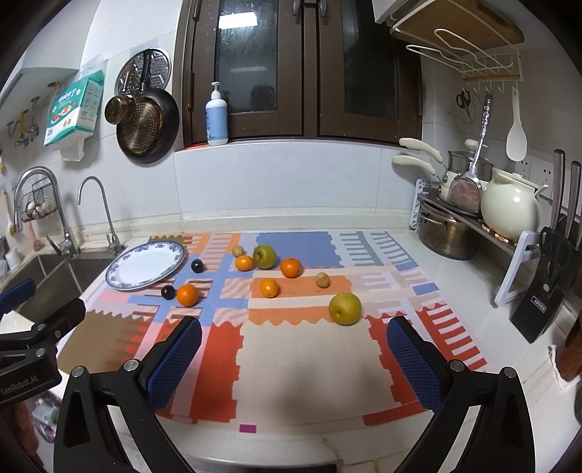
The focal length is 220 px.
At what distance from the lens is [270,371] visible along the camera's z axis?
247 mm

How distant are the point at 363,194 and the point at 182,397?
629 mm

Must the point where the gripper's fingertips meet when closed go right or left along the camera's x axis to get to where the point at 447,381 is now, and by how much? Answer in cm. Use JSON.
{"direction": "right", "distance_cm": 5.3}

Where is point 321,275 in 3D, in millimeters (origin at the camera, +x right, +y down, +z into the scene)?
(48, 45, 396)

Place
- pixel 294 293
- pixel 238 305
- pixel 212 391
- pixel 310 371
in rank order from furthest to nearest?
pixel 294 293
pixel 238 305
pixel 310 371
pixel 212 391

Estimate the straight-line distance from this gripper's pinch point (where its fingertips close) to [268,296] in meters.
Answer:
0.248

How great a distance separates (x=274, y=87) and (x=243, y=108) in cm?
11.2

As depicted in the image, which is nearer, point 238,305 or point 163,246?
point 238,305

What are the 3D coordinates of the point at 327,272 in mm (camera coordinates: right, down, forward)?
(66, 44, 442)

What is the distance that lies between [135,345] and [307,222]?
0.515 metres

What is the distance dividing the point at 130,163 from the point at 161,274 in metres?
0.395

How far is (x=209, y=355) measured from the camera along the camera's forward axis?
263 millimetres

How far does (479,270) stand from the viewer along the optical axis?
0.428 m

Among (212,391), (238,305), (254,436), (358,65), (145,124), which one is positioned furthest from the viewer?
(358,65)

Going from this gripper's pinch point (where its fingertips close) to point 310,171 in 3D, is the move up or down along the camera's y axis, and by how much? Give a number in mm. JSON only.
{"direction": "up", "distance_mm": 248}

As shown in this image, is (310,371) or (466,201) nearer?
(310,371)

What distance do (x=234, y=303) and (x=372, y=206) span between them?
48.5cm

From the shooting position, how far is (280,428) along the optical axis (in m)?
0.180

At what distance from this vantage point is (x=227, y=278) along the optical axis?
0.425 meters

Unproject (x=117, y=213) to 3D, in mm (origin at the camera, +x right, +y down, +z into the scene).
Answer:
(-598, -127, 579)

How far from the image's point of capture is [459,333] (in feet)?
0.890

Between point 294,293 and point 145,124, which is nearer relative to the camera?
point 294,293

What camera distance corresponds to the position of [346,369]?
0.248 m

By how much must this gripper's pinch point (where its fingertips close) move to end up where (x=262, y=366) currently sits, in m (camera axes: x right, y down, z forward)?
(-0.041, 0.109, 0.124)

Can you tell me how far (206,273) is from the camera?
436mm

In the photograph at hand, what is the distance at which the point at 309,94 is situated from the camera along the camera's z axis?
52.8cm

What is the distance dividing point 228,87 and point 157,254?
20.22 inches
